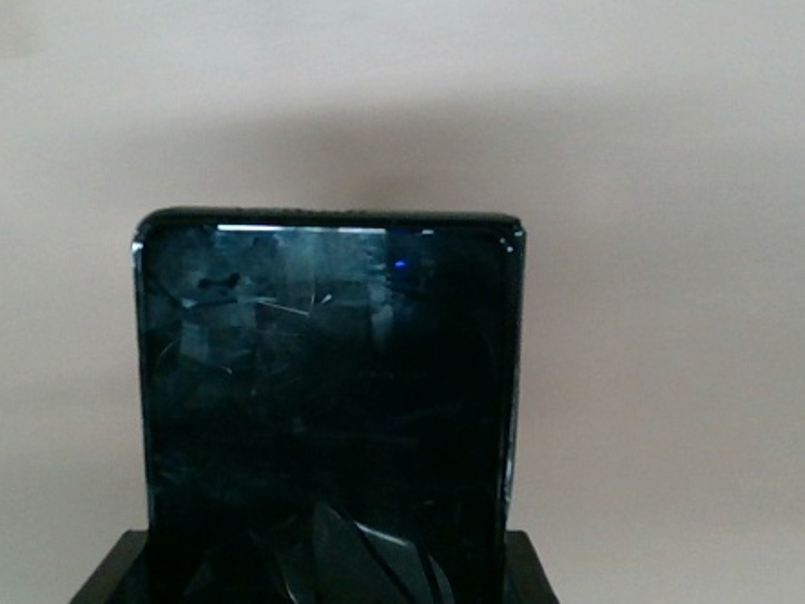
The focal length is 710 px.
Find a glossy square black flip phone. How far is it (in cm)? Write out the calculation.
Location: (332, 352)
Endpoints: (147, 464), (510, 464)
Size in the image = 510 − 147 = 363 px
Real size ≈ 6.7 cm
Distance = focal length × real size ÷ size in the image = 710 × 6.7 ÷ 363 = 13.1 cm
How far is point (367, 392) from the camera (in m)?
0.125
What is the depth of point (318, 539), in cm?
13.0
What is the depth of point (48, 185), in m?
0.261
